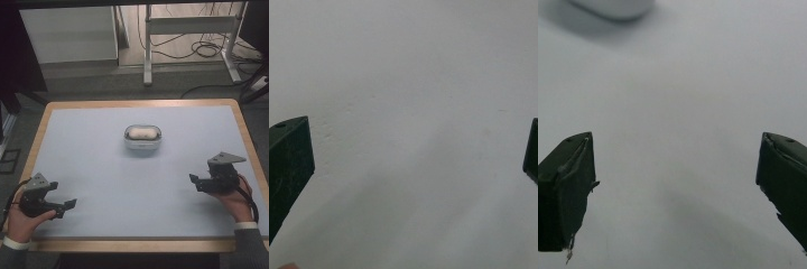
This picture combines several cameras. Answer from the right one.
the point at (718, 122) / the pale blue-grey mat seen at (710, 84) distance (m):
0.039
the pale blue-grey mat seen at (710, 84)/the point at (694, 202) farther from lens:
pale blue-grey mat seen at (710, 84)
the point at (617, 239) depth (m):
0.136
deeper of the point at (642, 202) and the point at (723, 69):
point at (723, 69)
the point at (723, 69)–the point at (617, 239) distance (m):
0.162
